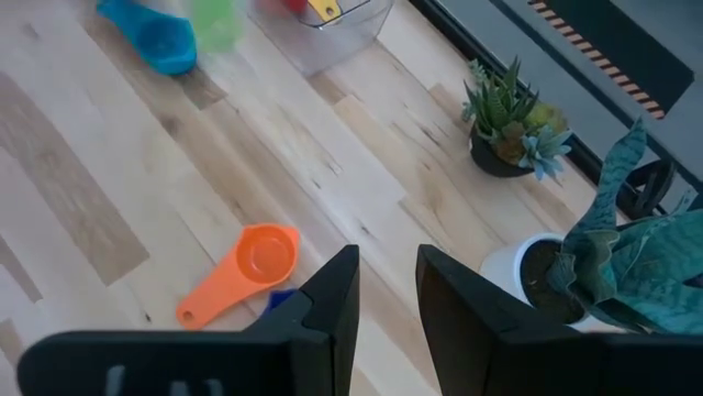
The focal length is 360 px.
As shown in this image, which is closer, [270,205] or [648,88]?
[270,205]

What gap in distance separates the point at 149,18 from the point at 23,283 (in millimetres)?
307

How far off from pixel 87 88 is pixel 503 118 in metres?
0.465

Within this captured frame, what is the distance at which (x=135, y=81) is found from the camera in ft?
1.359

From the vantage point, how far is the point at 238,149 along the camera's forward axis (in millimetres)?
410

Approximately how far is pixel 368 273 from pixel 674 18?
2.720 m

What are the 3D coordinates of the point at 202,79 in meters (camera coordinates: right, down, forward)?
(-0.188, -0.146, 0.433)

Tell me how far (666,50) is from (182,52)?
251.7 cm

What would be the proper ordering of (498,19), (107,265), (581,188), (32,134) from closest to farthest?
(107,265) → (32,134) → (581,188) → (498,19)

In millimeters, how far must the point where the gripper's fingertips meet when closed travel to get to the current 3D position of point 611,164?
257

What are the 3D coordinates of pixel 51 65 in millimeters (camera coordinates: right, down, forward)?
(-348, -153, 402)

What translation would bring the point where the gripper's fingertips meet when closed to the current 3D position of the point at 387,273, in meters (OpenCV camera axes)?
(0.022, 0.062, 0.285)

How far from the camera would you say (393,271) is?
0.396 meters

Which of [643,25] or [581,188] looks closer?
[581,188]

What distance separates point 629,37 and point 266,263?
2.402m

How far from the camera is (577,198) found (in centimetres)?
47.7

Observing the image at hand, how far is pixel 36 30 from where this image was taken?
1.357ft

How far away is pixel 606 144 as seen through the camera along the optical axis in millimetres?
1629

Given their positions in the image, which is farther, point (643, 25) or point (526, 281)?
point (643, 25)

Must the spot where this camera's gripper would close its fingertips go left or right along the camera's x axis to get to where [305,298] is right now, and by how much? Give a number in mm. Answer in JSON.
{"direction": "left", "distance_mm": 21}

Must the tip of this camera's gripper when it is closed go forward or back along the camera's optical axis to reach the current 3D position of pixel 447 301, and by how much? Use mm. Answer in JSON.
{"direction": "back", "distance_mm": 30}

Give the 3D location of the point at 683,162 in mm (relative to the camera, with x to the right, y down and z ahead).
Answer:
(1549, -181, 1682)

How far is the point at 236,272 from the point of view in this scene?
33.5 centimetres

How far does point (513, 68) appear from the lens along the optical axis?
1.248ft

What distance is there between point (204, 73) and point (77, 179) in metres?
0.183

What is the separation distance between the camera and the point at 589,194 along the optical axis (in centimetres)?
48.3

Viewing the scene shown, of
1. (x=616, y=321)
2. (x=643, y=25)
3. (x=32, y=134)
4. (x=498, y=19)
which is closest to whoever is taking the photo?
(x=616, y=321)
